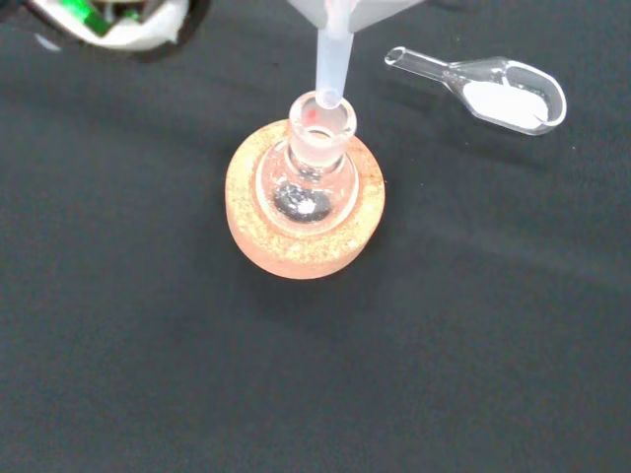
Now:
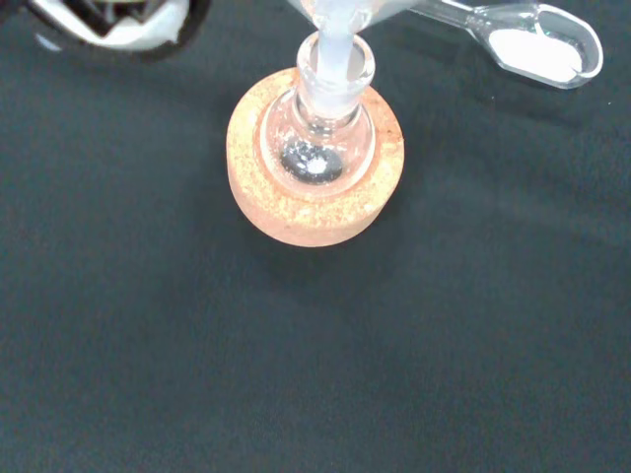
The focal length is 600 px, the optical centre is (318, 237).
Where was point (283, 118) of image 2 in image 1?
[276, 165]
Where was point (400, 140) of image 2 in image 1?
[381, 183]
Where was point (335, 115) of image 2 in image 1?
[323, 164]
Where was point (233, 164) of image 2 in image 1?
[231, 205]
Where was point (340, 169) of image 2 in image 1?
[327, 210]
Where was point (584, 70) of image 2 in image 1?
[549, 118]
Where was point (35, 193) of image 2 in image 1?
[53, 231]
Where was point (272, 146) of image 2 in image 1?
[266, 189]
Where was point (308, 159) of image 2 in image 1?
[298, 200]
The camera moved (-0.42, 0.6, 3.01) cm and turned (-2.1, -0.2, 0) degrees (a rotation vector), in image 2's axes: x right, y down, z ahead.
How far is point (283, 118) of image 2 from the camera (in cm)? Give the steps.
In image 1: (276, 165)
Lens distortion: small
Corrected for the turn = (276, 165) rotated by (2.1, 0.2, 0) degrees = (278, 143)
Shift in y = 143 - 118 = 25 px
Pixels from centre = 143 - 237 = -94 px
Depth = (focal length * move down - pixels from centre * move ahead) / shift = (600 * 0.6 - (-94) * 3.01) / 25 = (360 - (-282.94)) / 25 = 642.94 / 25 = 25.7 cm
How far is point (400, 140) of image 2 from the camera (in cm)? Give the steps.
In image 1: (381, 183)
Lens distortion: small
Corrected for the turn = (381, 183) rotated by (2.1, 0.2, 0) degrees = (383, 161)
Shift in y = 161 - 140 = 21 px
Pixels from centre = 161 - 237 = -76 px
Depth = (focal length * move down - pixels from centre * move ahead) / shift = (600 * 0.6 - (-76) * 3.01) / 21 = (360 - (-228.76)) / 21 = 588.76 / 21 = 28.0 cm
